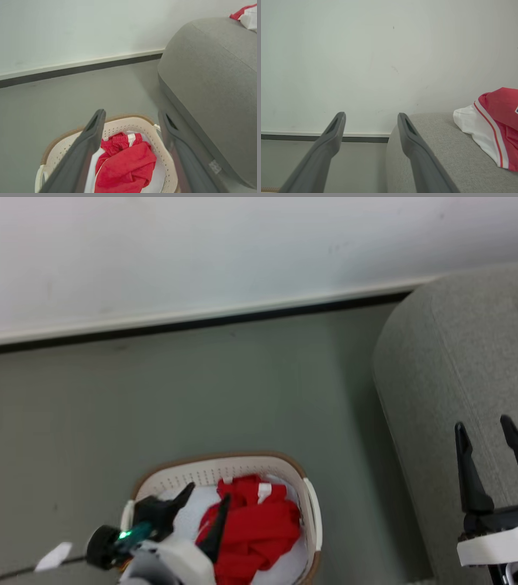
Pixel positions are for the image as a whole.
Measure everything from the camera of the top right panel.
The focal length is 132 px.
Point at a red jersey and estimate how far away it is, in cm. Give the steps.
Position in the image: (506, 122)
Opposite edges: (500, 88), (500, 167)
Size in pixels = 167 - 88 = 79 px
True size: about 14.2 cm
Distance = focal length * true size / size in pixels = 132 * 14.2 / 79 = 23.7 cm
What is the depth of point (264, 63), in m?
0.57
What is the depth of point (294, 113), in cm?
69.4
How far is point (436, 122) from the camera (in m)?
0.36
